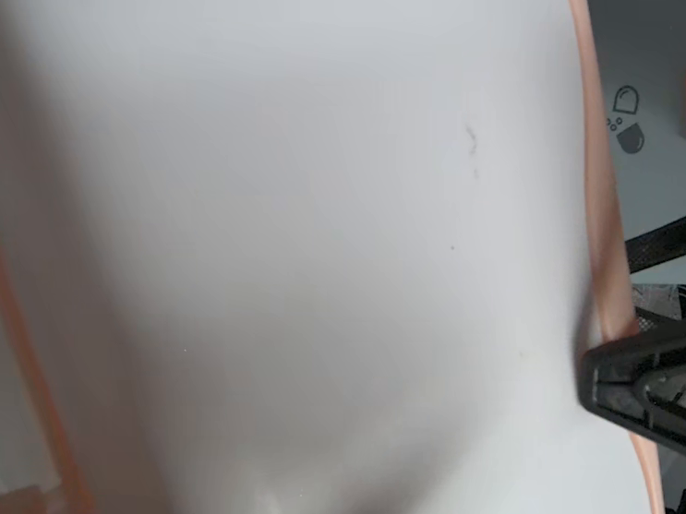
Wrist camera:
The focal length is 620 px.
- I need to know which of the spot at pixel <683, 451> and the spot at pixel <132, 17> is farther from the camera.
- I think the spot at pixel <683, 451>.
- I need to know which of the spot at pixel <465, 402> and the spot at pixel <66, 161> is farther from the camera.
- I think the spot at pixel <465, 402>.
- I need to know which of the spot at pixel <442, 160> and the spot at pixel <289, 285> is farther from the camera.
- I think the spot at pixel <442, 160>.
- How far is the spot at pixel <289, 285> located from the spot at pixel <132, 17>?
- 0.039 m
- What depth does the camera see the spot at pixel <317, 106> at?
- Maybe 0.099 m.
- Distance of the spot at pixel <683, 451> relative to the spot at pixel <317, 106>?
- Around 0.127 m.
- What is the distance between the spot at pixel <66, 161> and the spot at pixel <442, 160>, measured point to point?
- About 0.066 m apart.
